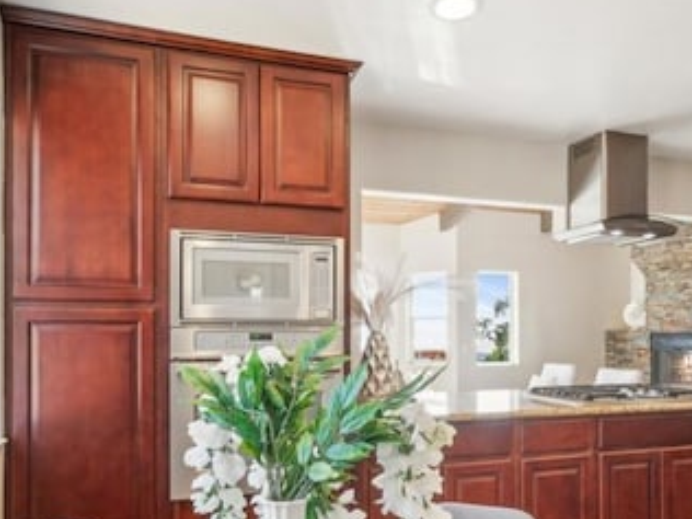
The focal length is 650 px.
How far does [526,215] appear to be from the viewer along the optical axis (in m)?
8.24

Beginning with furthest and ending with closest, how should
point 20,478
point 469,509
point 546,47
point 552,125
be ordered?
point 552,125
point 546,47
point 20,478
point 469,509

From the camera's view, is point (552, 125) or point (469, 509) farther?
point (552, 125)

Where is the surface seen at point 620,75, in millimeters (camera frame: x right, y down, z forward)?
(1250, -820, 3007)

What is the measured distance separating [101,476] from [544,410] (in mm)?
2076

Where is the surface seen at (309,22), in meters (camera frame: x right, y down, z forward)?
(-0.13, -0.87, 2.55)

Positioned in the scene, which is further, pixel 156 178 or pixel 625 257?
pixel 625 257

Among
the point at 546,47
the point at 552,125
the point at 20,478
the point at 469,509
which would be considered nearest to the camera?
the point at 469,509

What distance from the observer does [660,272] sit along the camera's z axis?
6.94 metres

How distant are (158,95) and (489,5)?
4.21 feet

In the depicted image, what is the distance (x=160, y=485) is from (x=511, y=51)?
2241 millimetres

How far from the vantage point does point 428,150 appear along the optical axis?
3886 millimetres

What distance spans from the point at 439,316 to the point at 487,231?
1227mm

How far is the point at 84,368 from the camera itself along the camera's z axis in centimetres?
242

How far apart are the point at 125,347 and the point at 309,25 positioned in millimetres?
1406

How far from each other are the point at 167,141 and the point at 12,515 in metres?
1.51

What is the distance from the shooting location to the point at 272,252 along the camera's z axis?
2695mm

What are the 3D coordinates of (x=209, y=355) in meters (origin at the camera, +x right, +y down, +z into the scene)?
(-0.54, 0.39, 2.56)

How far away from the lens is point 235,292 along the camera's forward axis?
8.60 ft

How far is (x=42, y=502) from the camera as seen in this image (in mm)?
2316

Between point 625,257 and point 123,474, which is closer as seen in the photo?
point 123,474

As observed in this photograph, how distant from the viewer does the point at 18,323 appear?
7.77ft

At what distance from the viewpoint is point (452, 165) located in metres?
3.92
